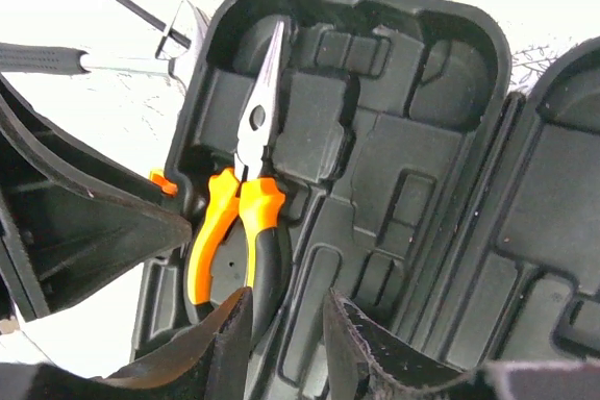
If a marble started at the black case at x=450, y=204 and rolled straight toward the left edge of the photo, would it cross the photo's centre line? yes
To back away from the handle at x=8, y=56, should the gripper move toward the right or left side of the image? right
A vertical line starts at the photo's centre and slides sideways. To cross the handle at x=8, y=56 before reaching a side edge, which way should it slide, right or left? left
